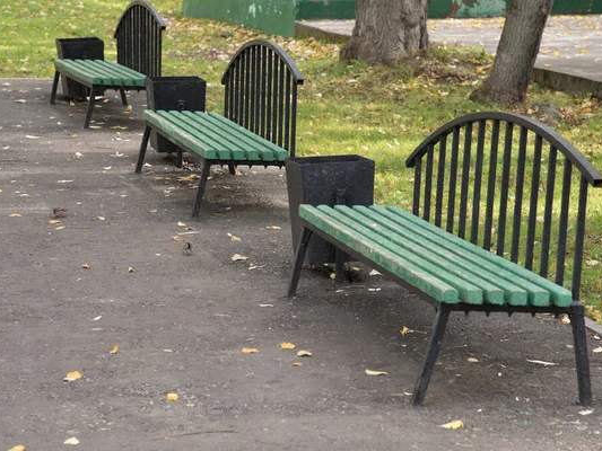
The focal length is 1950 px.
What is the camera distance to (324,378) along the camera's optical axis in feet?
26.8

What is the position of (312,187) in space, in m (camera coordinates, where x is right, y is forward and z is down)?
(0.06, 10.41, -0.20)

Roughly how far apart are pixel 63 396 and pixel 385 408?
4.19ft

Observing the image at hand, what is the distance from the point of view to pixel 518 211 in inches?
348

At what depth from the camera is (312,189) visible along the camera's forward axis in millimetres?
10412

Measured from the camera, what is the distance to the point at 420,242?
907cm

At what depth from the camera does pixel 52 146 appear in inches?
686

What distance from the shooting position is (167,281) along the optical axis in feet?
34.8

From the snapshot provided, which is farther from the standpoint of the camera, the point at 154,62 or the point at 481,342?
the point at 154,62

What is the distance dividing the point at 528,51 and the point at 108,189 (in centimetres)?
678

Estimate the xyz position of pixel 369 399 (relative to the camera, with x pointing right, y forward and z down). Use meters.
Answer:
(0.27, 7.78, 0.69)

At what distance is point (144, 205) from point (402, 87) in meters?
8.87

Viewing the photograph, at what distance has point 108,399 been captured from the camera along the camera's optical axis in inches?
303

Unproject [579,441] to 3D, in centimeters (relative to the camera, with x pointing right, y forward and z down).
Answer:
(103, 720, 80)

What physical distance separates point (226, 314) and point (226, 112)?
6.47 meters

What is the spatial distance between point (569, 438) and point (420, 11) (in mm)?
16558

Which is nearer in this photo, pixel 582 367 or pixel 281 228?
pixel 582 367

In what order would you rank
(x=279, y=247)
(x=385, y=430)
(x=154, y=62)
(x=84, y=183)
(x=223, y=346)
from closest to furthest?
(x=385, y=430)
(x=223, y=346)
(x=279, y=247)
(x=84, y=183)
(x=154, y=62)

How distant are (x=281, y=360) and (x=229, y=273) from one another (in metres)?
2.42

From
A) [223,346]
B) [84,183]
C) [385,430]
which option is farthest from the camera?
[84,183]

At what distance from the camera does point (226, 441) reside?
7049 mm

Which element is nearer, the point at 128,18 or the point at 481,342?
the point at 481,342

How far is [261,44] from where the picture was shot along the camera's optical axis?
566 inches
